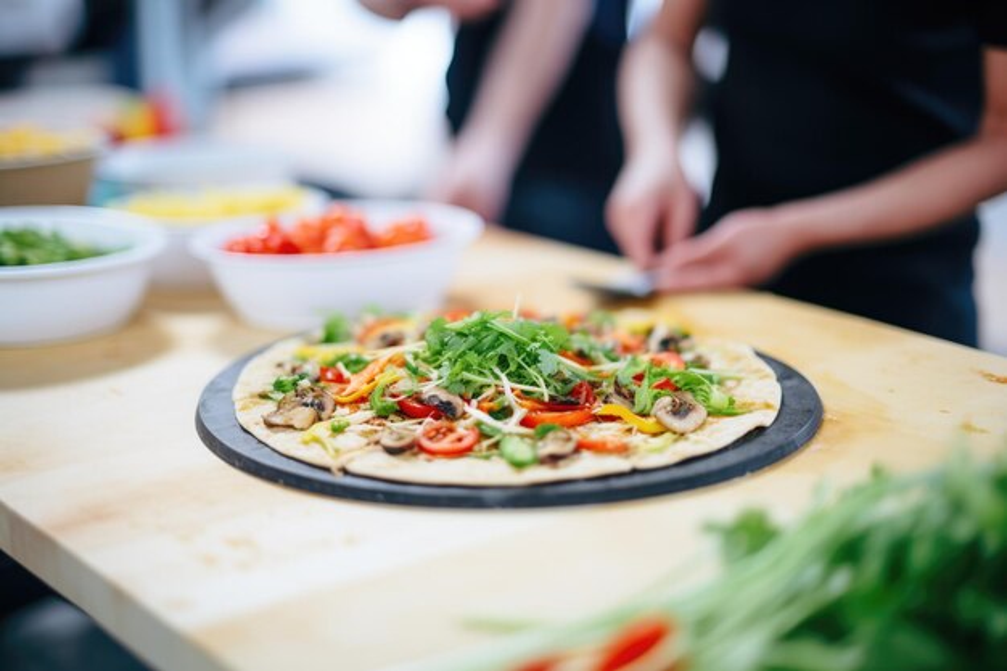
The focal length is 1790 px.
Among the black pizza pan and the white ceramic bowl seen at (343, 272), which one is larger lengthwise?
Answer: The black pizza pan
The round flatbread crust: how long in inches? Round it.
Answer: 11 inches
